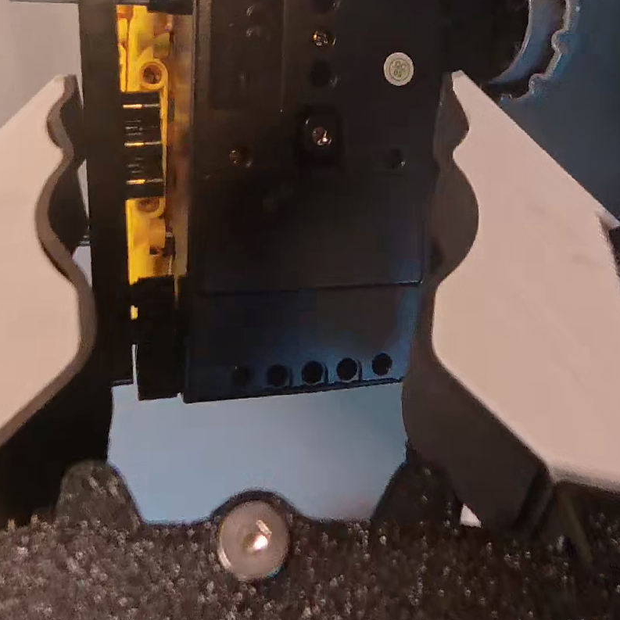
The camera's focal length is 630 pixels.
the surface at [165, 170] camera range	13.4 cm
the surface at [579, 170] camera range	25.8 cm
the surface at [537, 541] camera range	7.5 cm
the surface at [539, 33] camera range	13.6 cm
the surface at [271, 432] camera range	26.8 cm
